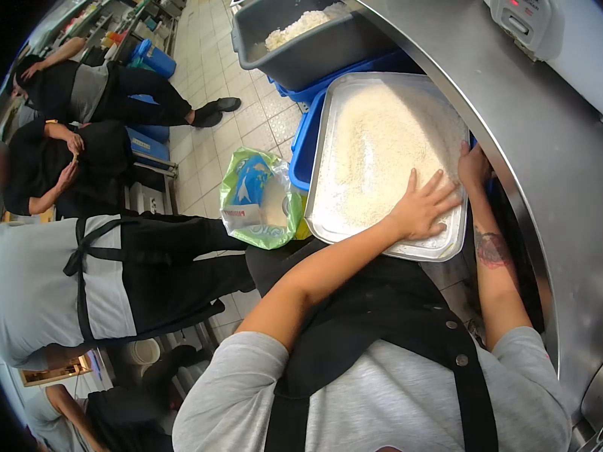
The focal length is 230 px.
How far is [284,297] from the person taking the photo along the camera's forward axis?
0.280 metres

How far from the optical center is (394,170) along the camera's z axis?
18.47 inches

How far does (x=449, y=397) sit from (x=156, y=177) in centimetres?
191.7

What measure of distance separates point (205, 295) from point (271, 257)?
327mm

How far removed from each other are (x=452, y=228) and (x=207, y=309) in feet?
2.666

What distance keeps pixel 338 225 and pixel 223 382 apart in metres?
0.408

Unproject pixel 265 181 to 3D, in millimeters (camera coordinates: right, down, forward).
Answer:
(-156, -187, 968)

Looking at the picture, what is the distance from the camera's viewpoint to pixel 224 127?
1.504m

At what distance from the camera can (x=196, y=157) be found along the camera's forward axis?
5.230 feet

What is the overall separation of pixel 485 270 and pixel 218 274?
2.712 ft

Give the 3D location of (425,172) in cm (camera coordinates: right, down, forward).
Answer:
(26.1, -11.8, 43.7)

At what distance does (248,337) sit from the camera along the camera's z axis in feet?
0.738

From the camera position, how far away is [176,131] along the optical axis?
1.752 m

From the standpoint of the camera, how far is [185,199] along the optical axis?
5.102 ft

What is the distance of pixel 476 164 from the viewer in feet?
1.141

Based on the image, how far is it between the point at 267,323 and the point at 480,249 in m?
0.363

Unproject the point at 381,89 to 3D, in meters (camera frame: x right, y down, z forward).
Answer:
(0.191, -0.347, 0.485)

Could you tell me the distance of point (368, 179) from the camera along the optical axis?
0.502 metres
